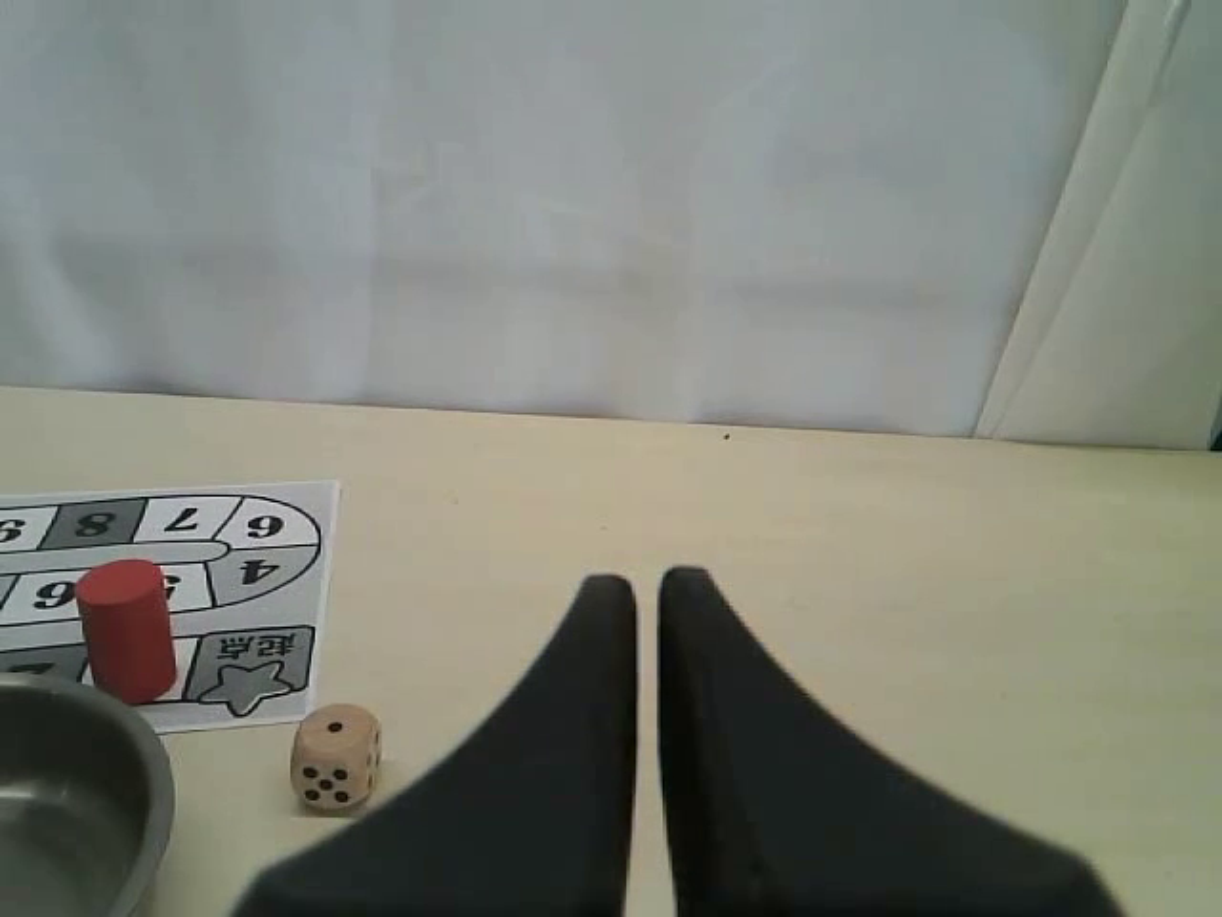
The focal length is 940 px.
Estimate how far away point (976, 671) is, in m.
0.476
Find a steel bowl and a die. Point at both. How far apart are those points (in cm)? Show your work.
Steel bowl: at (86, 782), depth ≈ 36.1 cm
Die: at (337, 744), depth ≈ 36.6 cm
Difference across the image ≈ 9.4 cm
Depth difference = 36.6 − 36.1 = 0.5 cm
Straight-line distance = √(difference across the image² + depth difference²) = √(9.4² + 0.5²) = 9.4 cm
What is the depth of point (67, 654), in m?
0.445
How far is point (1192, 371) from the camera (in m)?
0.708
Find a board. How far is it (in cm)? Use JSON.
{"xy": [243, 553], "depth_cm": 53.0}
